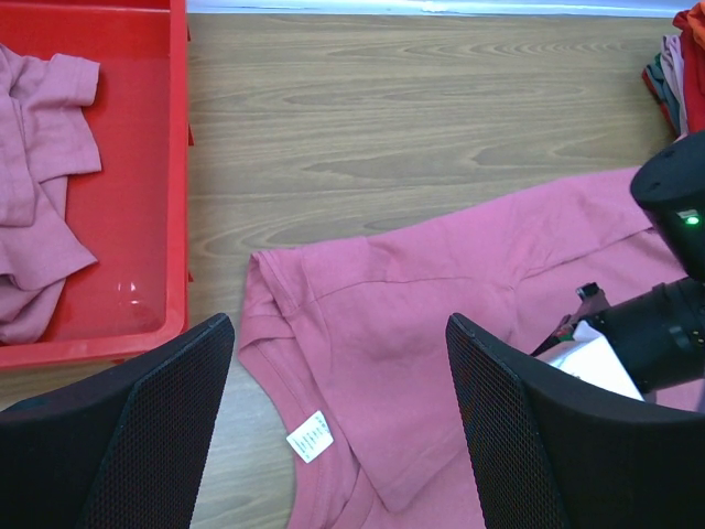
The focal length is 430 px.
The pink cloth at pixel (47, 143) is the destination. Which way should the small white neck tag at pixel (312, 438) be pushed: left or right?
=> left
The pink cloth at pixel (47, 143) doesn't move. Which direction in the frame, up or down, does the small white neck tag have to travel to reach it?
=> up
